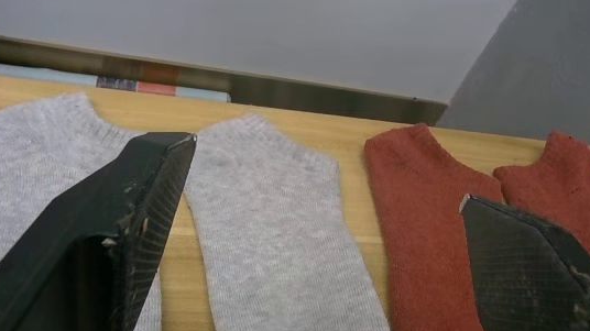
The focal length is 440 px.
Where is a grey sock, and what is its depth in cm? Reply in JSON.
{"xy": [284, 263], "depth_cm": 21.2}
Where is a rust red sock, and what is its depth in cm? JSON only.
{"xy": [418, 183], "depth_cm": 25.3}
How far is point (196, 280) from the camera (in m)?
0.21
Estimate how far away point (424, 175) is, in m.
0.26
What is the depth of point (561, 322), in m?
0.07
